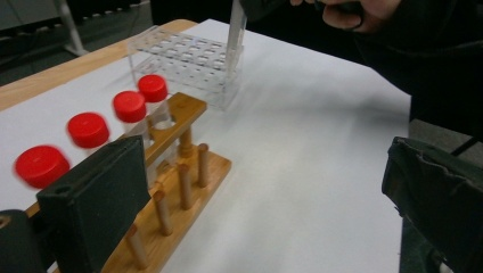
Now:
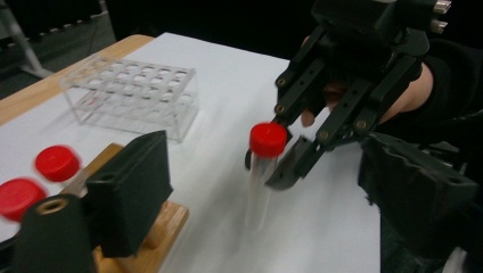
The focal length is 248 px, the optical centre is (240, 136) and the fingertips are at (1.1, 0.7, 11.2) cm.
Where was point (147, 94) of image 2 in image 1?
[202, 62]
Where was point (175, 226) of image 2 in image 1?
[221, 173]
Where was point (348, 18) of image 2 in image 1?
out of view
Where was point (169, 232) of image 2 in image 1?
[215, 177]
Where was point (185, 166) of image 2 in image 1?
[227, 131]
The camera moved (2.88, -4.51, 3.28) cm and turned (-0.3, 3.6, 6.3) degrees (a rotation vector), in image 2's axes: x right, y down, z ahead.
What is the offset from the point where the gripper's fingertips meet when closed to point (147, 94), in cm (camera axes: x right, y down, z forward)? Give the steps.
Match in image 1: (202, 62)
Lens distortion: small
With the camera's turn undone = (202, 62) rotated by (0.3, -3.6, -6.3) degrees = (178, 65)
Disparity in x = 178 - 147 = 31 px
Pixels from centre = 178 - 240 = -62 px
Depth = (focal length * move right - pixels from centre * move ahead) / disparity = (248 * 2.88 - (-62) * 3.28) / 31 = (714.24 - (-203.36)) / 31 = 917.6 / 31 = 29.6 cm
Right of the camera = (x - centre x) * depth / focal length = (147 - 240) * 29.6 / 248 = -11.1 cm
Down from the camera = (y - centre y) * depth / focal length = (94 - 136) * 29.6 / 248 = -5.0 cm
Offset = (right, down, depth) - fingertips = (-11.1, -5.0, 29.6) - (1.1, 0.7, 11.2) = (-12.2, -5.7, 18.4) cm
Is that point where the fingertips would close? no
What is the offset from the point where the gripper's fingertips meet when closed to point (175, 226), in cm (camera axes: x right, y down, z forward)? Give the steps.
Match in image 1: (221, 173)
Lens distortion: small
With the camera's turn undone = (221, 173) rotated by (0.3, -3.6, -6.3) degrees = (209, 175)
Disparity in y = 175 - 226 = -51 px
Pixels from centre = 175 - 136 = 39 px
Depth = (focal length * move down - pixels from centre * move ahead) / disparity = (248 * (-4.51) - 39 * 3.28) / (-51) = (-1118.48 - 127.92) / (-51) = -1246.4 / (-51) = 24.4 cm
Right of the camera = (x - centre x) * depth / focal length = (175 - 240) * 24.4 / 248 = -6.4 cm
Down from the camera = (y - centre y) * depth / focal length = (226 - 136) * 24.4 / 248 = 8.9 cm
Offset = (right, down, depth) - fingertips = (-6.4, 8.9, 24.4) - (1.1, 0.7, 11.2) = (-7.5, 8.2, 13.2) cm
Is that point where the fingertips would close? no
